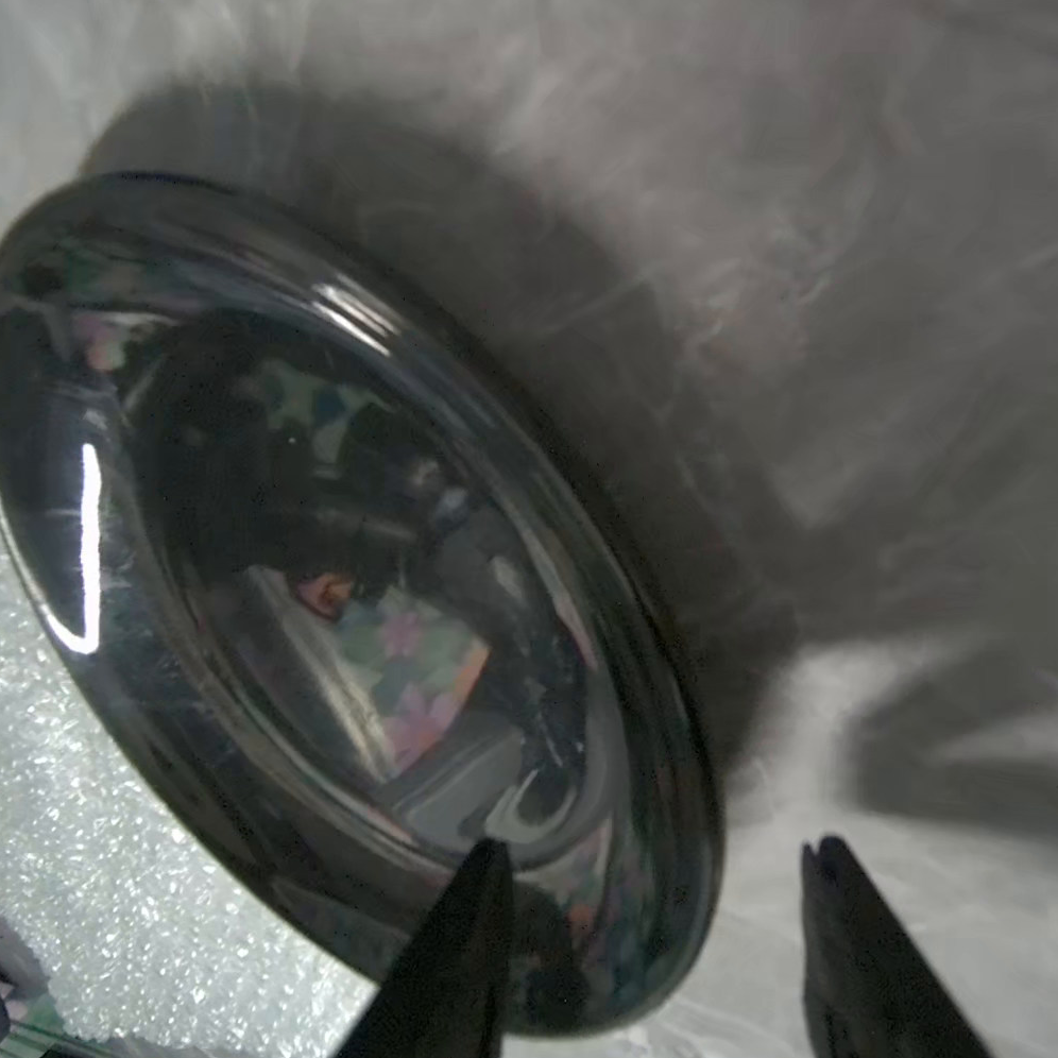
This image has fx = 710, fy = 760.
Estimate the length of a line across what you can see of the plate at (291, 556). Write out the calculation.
Actual span ≈ 15.3 cm
Opposite edges: (60, 189), (624, 1024)
Apparent span = √((624 − 60)² + (1024 − 189)²) = 1008 px
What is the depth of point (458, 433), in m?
0.093
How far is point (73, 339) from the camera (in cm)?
12.0
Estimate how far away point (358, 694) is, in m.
0.139
